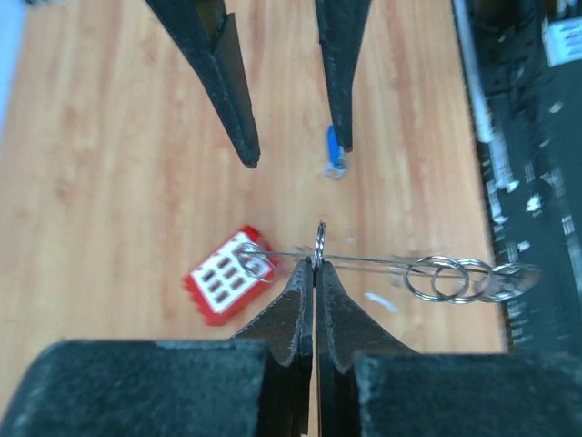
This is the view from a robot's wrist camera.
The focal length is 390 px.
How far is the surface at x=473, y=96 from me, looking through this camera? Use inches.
16.7in
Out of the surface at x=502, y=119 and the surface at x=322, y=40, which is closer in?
the surface at x=322, y=40
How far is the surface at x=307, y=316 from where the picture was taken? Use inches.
3.7in
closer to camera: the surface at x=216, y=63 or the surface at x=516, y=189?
the surface at x=216, y=63
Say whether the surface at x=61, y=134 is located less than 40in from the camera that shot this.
yes
